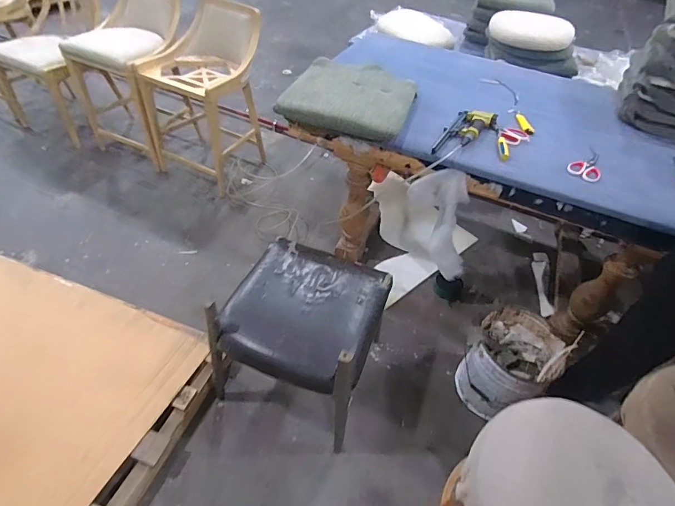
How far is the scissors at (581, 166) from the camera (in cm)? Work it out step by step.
Edge pixels: (568, 173), (598, 155)
Actual span across the line of sight ≈ 12.6 cm
Apparent span = √((598 - 568)² + (173 - 155)²) = 35 px
Focal length ≈ 390 px
Distance from the camera = focal length · actual span / apparent span = 390 · 12.6 / 35 = 140.4 cm
